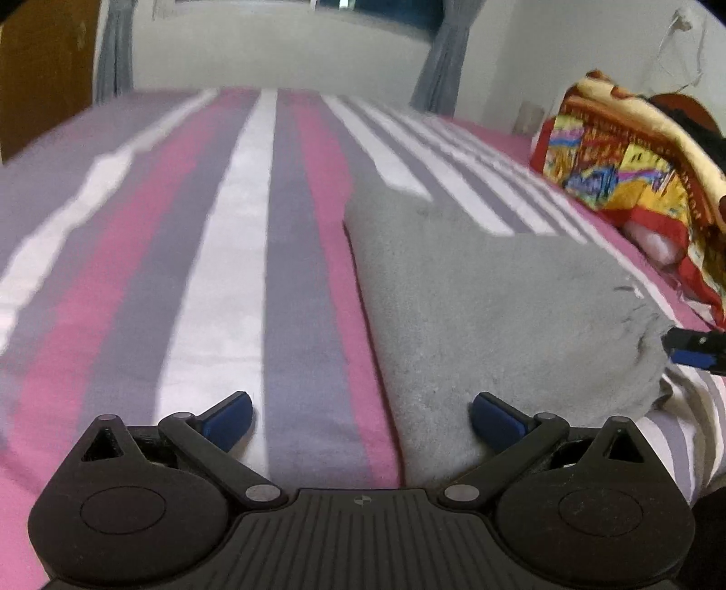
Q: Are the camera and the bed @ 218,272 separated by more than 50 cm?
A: no
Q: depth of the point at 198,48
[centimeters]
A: 120.1 cm
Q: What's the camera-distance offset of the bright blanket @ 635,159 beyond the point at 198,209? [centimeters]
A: 29.3 cm
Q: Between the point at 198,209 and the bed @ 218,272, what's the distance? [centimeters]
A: 10.1 cm
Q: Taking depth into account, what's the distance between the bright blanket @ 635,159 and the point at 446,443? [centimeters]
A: 87.1 cm
